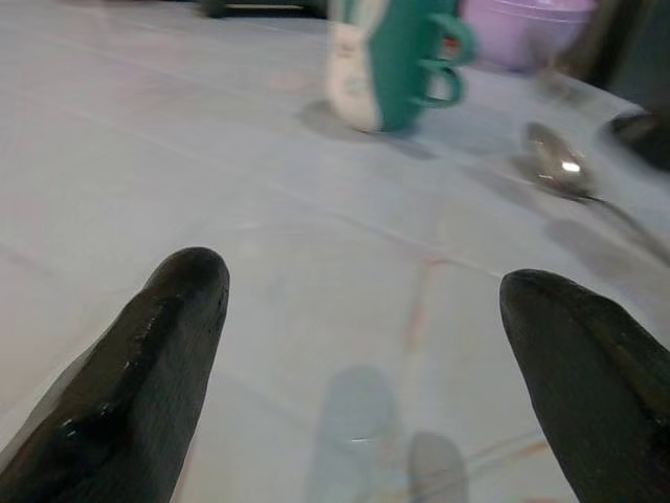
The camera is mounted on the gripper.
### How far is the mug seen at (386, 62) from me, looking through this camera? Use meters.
I'd estimate 0.263 meters.

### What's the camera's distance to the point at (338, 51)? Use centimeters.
The depth is 27.9 centimeters.

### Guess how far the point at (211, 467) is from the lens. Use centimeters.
Approximately 12.0 centimeters.

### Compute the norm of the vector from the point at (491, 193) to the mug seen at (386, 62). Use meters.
About 0.104 meters, straight-line.

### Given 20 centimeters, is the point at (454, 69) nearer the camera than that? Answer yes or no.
No.

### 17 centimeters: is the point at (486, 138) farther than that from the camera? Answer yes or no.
Yes.

